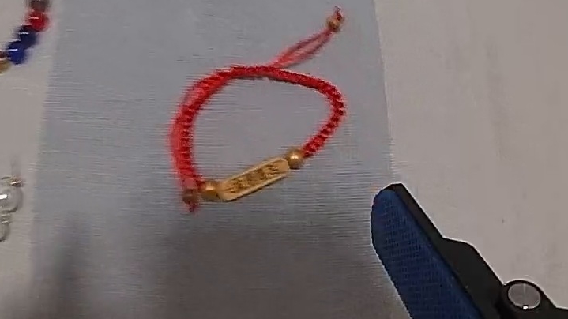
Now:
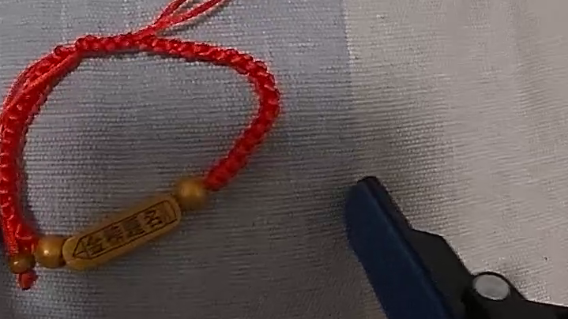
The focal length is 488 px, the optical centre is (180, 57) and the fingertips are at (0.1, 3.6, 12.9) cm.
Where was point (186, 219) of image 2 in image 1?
[290, 173]
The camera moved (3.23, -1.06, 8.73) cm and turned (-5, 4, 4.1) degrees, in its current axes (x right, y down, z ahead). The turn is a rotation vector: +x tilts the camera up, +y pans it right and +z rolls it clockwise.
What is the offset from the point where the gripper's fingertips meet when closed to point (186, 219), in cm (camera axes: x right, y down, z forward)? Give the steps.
Match in image 1: (290, 173)
Lens distortion: small
Corrected for the turn = (290, 173) rotated by (5, -4, -4.1) degrees = (259, 121)
Shift in y = 121 − 219 = -98 px
Pixels from centre = 121 − 57 = 64 px
Depth = (focal length × move down − pixels from centre × move ahead) ÷ shift = (488 × (-1.06) − 64 × 8.73) ÷ (-98) = (-517.28 − 558.72) ÷ (-98) = -1076 ÷ (-98) = 11.0 cm
Right of the camera ≈ 0.1 cm
Down from the camera ≈ 3.8 cm
Offset = (right, down, depth) − fingertips = (0.1, 3.8, 11.0) − (0.1, 3.6, 12.9) = (0.0, 0.2, -1.9) cm
Between the fingers? yes
